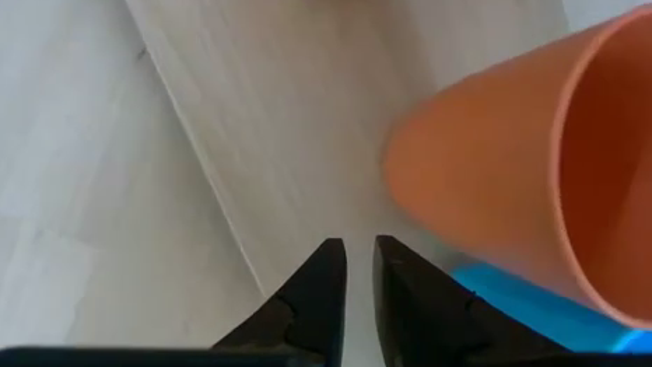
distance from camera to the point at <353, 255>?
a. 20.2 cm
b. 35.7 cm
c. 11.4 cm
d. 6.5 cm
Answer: a. 20.2 cm
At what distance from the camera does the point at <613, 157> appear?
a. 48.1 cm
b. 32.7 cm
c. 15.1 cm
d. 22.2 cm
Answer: c. 15.1 cm
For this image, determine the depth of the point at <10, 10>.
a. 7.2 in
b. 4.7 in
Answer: a. 7.2 in
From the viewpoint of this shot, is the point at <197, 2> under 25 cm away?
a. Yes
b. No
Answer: a. Yes
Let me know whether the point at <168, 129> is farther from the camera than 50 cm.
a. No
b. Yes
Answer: a. No
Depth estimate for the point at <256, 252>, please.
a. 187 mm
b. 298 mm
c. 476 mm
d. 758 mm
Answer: a. 187 mm
